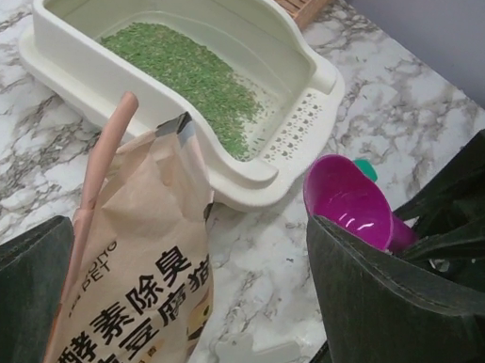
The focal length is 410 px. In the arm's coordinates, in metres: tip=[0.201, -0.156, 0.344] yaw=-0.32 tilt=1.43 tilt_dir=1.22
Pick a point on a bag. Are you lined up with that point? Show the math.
Bag: at (136, 308)
Going straight down, the gripper lands at: (151, 312)
Error right in the image ≈ -0.010 m
Error up in the image ≈ 0.001 m
Image right, in the arm's axes = (cos(yaw), sin(yaw)) = (cos(-0.32), sin(-0.32)) = (0.949, -0.315)
Image up, in the arm's axes = (-sin(yaw), cos(yaw)) = (0.315, 0.949)
Move = error right × image right + error up × image up = -0.010 × (0.949, -0.315) + 0.001 × (0.315, 0.949) = (-0.009, 0.004) m
Goal = tip + move = (0.201, -0.156) + (-0.009, 0.004) = (0.192, -0.152) m
Length of the move = √((-0.009)² + 0.004²) = 0.010 m
Lined up (within 0.02 m)? 0.010 < 0.02, so yes
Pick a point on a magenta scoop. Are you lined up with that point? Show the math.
Magenta scoop: at (344, 197)
Going straight down, the gripper lands at: (151, 312)
Error right in the image ≈ 0.123 m
Error up in the image ≈ 0.073 m
Image right, in the arm's axes = (cos(yaw), sin(yaw)) = (cos(-0.32), sin(-0.32)) = (0.949, -0.315)
Image up, in the arm's axes = (-sin(yaw), cos(yaw)) = (0.315, 0.949)
Move = error right × image right + error up × image up = 0.123 × (0.949, -0.315) + 0.073 × (0.315, 0.949) = (0.140, 0.031) m
Goal = tip + move = (0.201, -0.156) + (0.140, 0.031) = (0.341, -0.125) m
Length of the move = √(0.140² + 0.031²) = 0.143 m
Lined up (within 0.02 m)? 0.143 ≥ 0.02, so no
